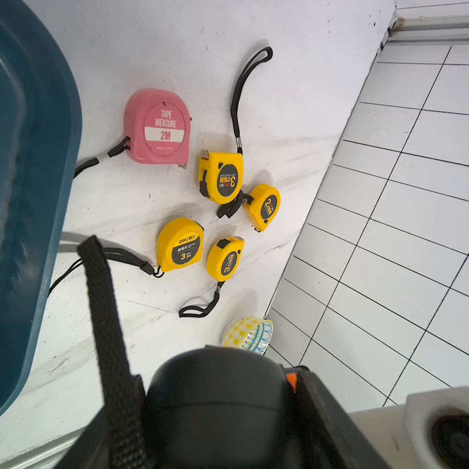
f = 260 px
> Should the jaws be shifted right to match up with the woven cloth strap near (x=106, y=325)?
no
